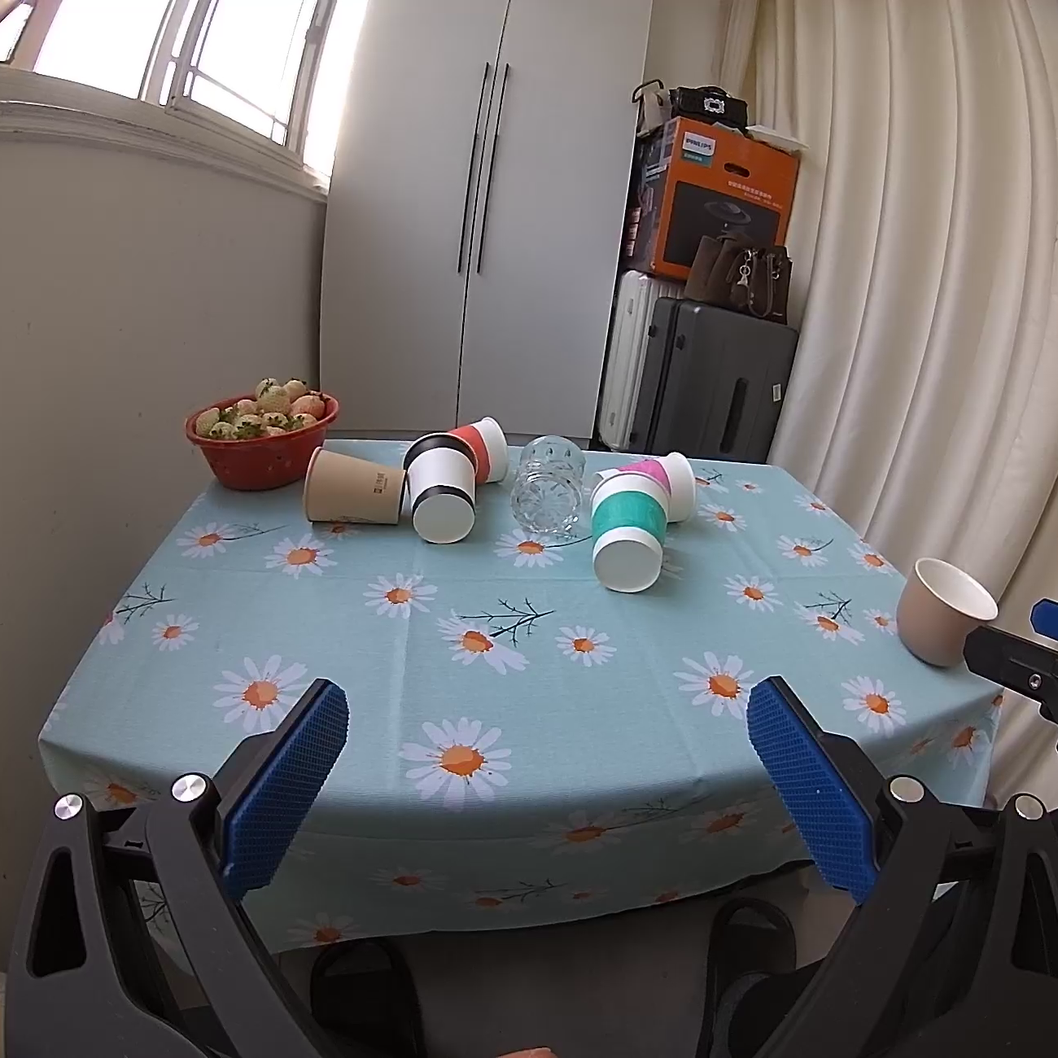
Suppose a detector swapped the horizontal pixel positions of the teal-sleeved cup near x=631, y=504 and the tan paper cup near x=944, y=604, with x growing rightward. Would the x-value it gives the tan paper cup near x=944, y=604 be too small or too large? too small
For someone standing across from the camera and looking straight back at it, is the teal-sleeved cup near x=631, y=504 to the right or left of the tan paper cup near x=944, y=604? right
